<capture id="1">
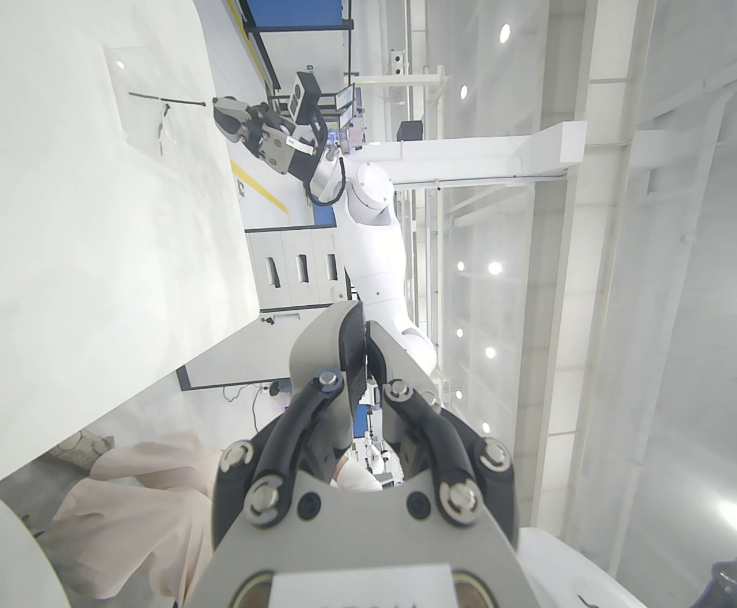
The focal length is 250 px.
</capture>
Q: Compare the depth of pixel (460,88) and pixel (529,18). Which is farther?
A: Pixel (460,88).
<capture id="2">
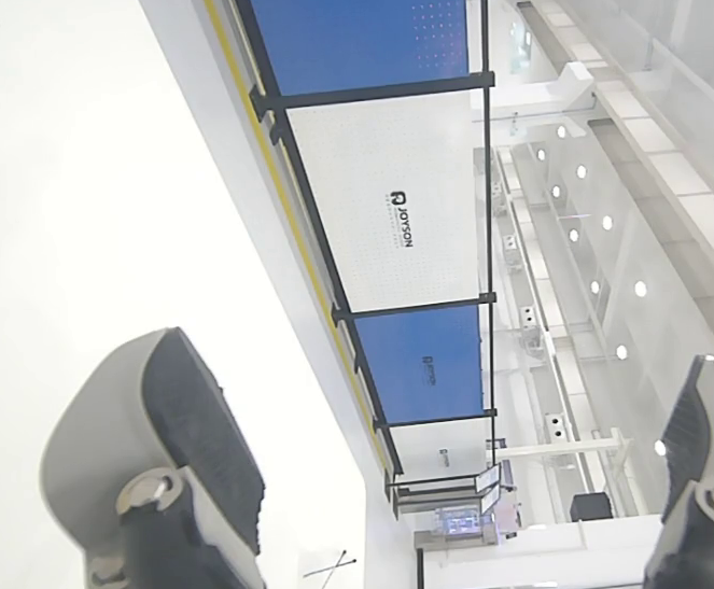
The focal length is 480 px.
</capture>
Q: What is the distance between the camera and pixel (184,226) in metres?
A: About 0.41 m.
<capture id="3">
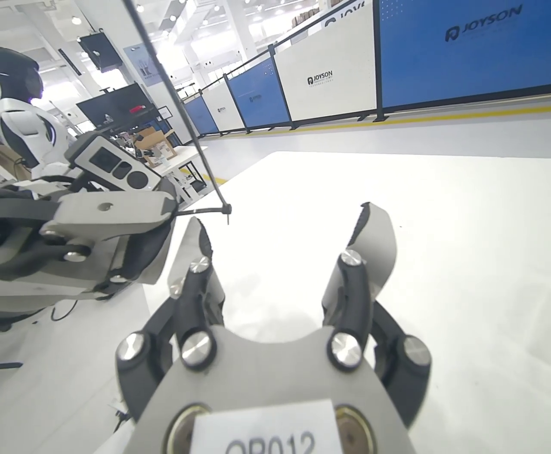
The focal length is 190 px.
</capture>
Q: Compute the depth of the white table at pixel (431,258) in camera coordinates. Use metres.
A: About 0.25 m.
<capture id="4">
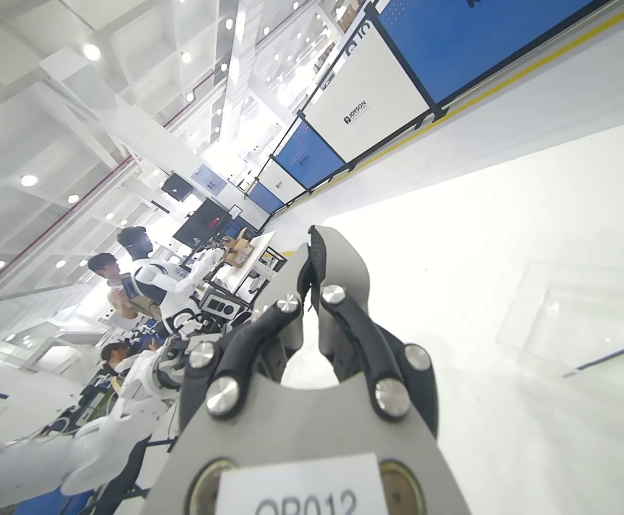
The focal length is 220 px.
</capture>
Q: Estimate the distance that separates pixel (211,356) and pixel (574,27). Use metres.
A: About 2.67 m.
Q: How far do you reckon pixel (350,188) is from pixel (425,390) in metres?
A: About 2.99 m.
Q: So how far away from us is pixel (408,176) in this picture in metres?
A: About 2.00 m.
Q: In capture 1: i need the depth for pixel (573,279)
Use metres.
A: About 2.40 m.
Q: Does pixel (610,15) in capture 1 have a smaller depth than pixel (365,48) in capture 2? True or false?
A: False.
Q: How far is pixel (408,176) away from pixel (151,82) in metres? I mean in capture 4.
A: About 4.44 m.
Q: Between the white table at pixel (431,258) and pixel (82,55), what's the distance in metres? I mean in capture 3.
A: About 5.61 m.
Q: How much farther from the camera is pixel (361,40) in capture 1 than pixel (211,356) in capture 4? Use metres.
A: 3.27 m.
